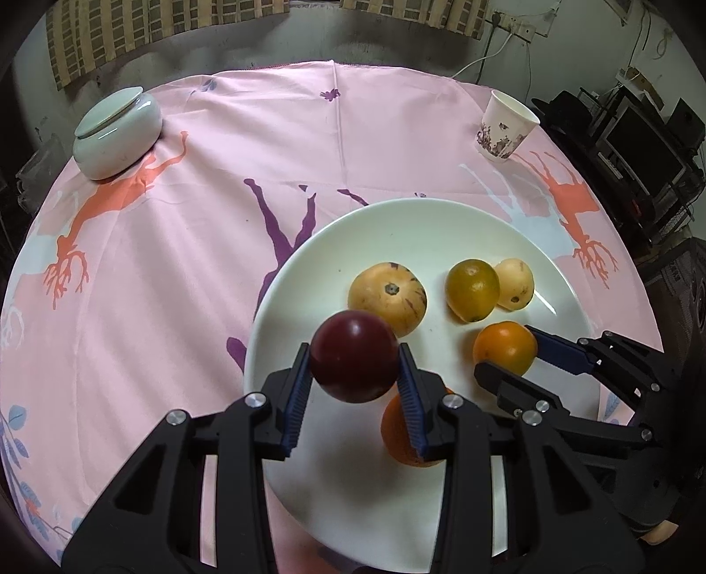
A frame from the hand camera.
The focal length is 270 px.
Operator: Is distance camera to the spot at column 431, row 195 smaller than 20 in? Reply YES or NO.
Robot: YES
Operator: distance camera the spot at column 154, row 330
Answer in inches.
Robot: 6.1 in
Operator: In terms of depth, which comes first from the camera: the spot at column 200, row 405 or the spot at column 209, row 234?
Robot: the spot at column 200, row 405
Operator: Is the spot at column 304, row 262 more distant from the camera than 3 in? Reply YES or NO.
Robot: YES
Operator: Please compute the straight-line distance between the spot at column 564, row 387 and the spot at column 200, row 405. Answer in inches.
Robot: 10.6 in
